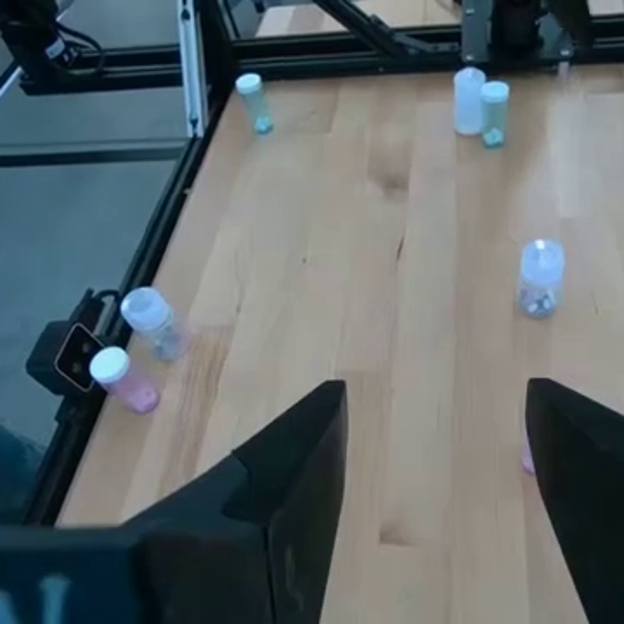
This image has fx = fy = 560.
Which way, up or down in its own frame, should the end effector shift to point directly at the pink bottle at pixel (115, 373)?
The gripper should go down.
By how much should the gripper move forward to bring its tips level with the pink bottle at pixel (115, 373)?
Roughly 10.3 in ahead of the tips.
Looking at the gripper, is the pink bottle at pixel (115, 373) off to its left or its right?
The pink bottle at pixel (115, 373)? left.
